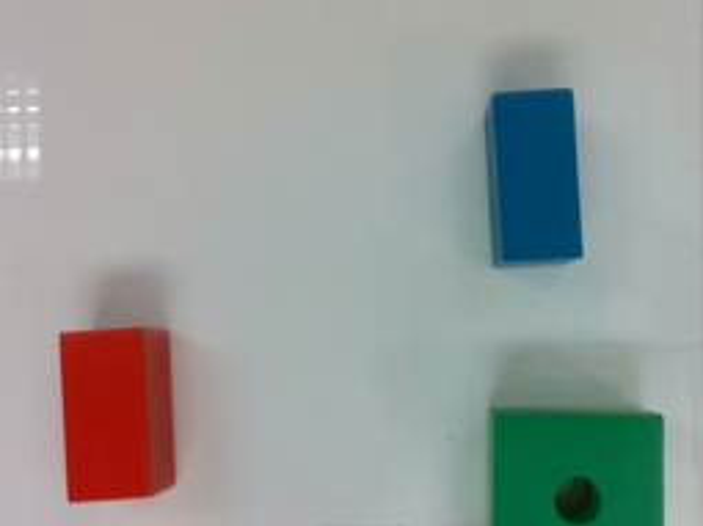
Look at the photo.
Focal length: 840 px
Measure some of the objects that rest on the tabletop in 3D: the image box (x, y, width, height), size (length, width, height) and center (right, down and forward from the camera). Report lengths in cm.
red block: [61, 328, 115, 173]; [5.9, 3.1, 2.7]; [-8.2, 5.5, 31.7] cm

